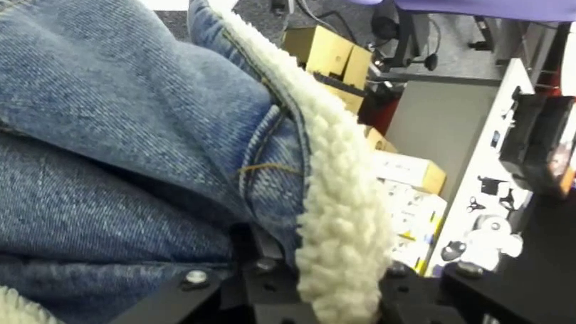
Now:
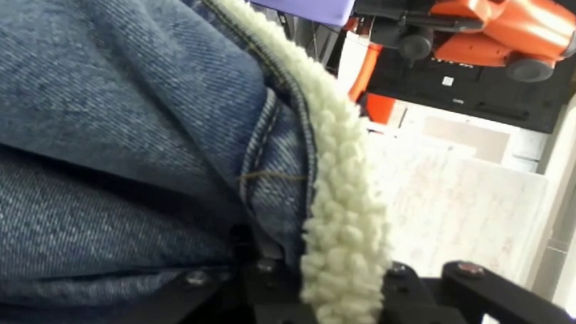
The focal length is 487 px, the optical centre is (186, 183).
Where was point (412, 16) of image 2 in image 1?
out of view
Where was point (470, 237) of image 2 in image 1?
out of view
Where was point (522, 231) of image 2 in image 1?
out of view
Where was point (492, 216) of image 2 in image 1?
out of view
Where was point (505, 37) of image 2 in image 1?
out of view
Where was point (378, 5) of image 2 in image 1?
out of view
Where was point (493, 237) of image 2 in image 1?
out of view
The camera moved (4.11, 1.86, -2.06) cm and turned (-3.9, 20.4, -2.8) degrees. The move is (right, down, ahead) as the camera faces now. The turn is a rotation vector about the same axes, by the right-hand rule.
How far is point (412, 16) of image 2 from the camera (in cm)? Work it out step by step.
In image 1: out of view, so can't triangulate
Estimated depth ≈ 161.3 cm
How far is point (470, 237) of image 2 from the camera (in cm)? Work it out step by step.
In image 1: out of view, so can't triangulate
Estimated depth ≈ 220.6 cm
